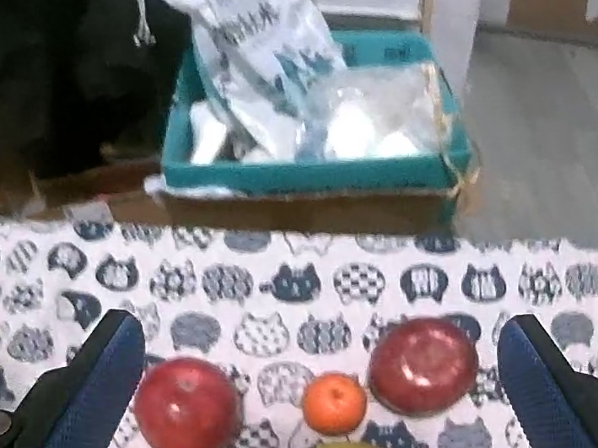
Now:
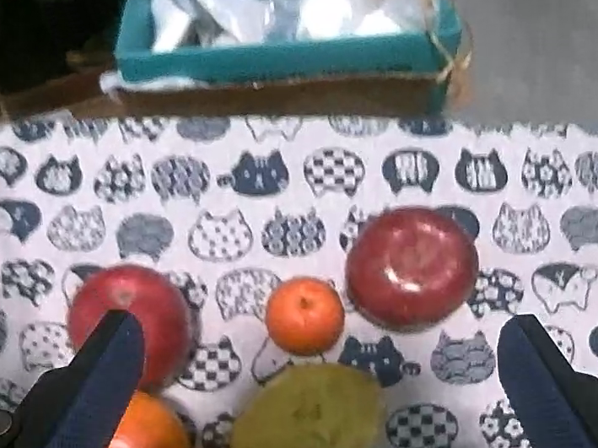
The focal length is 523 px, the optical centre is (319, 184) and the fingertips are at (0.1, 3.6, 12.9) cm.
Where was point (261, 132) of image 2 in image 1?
[297, 246]
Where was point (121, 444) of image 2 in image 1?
out of view
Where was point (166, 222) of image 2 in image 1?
[215, 321]
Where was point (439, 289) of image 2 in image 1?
[446, 384]
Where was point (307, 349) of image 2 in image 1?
[335, 431]
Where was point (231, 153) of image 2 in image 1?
[272, 264]
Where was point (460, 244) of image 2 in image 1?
[463, 346]
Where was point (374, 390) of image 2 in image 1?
out of view
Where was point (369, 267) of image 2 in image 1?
[388, 365]
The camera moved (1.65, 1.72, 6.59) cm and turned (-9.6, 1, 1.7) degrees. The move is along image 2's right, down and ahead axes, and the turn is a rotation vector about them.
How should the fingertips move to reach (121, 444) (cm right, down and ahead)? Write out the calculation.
Same point in image 1: out of view, so can't triangulate
Depth: about 20.7 cm
Right of the camera: about -9.1 cm
Down from the camera: about 12.0 cm
From the fingertips = (right, down, depth) - fingertips = (-9.1, 12.0, 20.7) - (0.1, 3.6, 12.9) = (-9.2, 8.4, 7.8) cm
Between the fingers? no
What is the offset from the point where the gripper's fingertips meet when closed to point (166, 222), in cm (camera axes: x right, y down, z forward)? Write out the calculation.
Same point in image 1: (215, 321)
Lens distortion: small
Without the rotation = (215, 321) rotated by (9.6, -1, -1.7) degrees = (211, 234)
Disparity in x = 211 - 166 = 45 px
Pixels from centre = 211 - 319 = -108 px
Depth = (focal length * move right - pixels from centre * move ahead) / disparity = (523 * 1.65 - (-108) * 6.59) / 45 = (862.95 - (-711.72)) / 45 = 1574.67 / 45 = 35.0 cm
Right of the camera: about -10.6 cm
Down from the camera: about 2.6 cm
From the fingertips = (right, down, depth) - fingertips = (-10.6, 2.6, 35.0) - (0.1, 3.6, 12.9) = (-10.7, -1.0, 22.1) cm
Between the fingers? no
